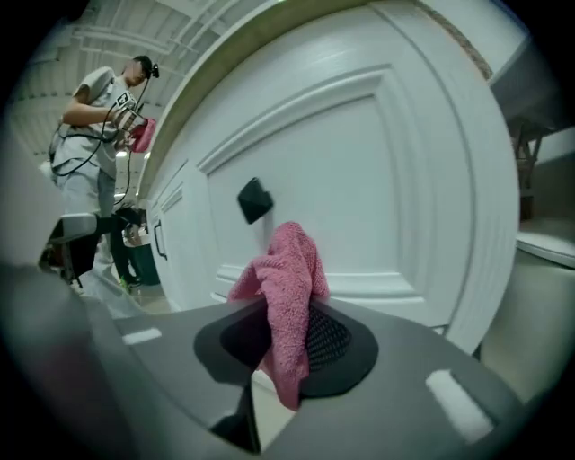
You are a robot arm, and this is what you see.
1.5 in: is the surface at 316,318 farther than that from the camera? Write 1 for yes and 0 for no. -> 1
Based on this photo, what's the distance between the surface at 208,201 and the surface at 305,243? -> around 5.5 in
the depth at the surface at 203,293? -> around 8.6 in
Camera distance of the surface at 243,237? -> around 5.5 in
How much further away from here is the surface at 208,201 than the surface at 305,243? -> around 2.3 in
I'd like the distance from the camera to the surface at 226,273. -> around 6.4 in
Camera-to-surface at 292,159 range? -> around 3.9 in
